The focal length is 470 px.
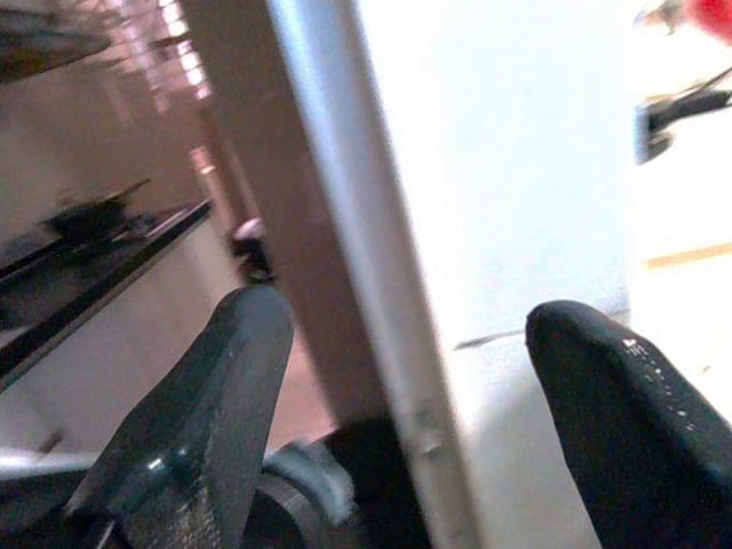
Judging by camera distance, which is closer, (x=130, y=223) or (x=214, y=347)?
(x=214, y=347)

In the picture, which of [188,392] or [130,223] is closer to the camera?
[188,392]

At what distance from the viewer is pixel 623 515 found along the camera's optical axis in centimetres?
6.9

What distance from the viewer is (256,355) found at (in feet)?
0.261

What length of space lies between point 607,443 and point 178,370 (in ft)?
0.217

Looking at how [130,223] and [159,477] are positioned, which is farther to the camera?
[130,223]

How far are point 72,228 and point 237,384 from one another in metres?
0.967

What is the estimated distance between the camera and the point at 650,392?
6.5 cm

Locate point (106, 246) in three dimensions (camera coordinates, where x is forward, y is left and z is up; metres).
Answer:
(0.836, 0.473, 0.049)

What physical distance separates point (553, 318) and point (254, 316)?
58 mm

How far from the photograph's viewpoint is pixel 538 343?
0.101m

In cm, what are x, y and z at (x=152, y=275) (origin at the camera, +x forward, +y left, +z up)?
(82.8, 38.6, -0.2)

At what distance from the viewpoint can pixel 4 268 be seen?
2.725ft

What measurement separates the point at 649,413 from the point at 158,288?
2.866ft

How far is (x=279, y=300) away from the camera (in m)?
0.098

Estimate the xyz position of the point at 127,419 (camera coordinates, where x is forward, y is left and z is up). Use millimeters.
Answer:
(63, 33, -20)

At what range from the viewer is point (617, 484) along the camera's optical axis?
0.228 feet

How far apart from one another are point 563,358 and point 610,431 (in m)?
0.019

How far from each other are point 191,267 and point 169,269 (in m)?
0.041

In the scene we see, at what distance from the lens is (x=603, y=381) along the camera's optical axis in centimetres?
7.3

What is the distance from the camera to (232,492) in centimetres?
6.9
